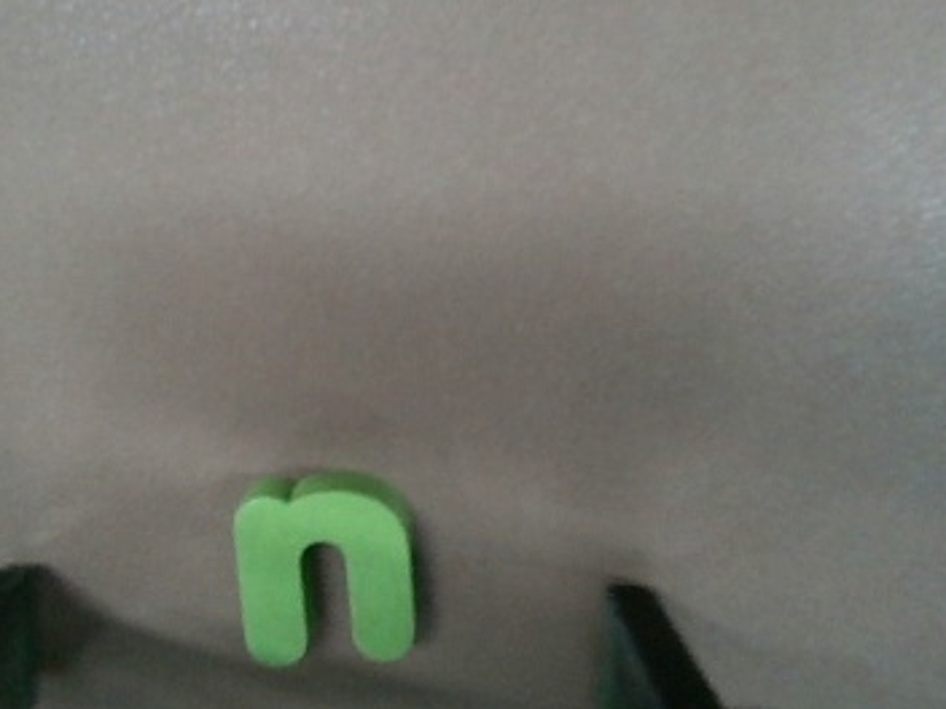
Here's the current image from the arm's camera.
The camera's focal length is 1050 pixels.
To line the gripper up with the green letter, it needs to move 6 mm to the right.
Going by the hand-eye camera, the hand must shift toward the green letter up.
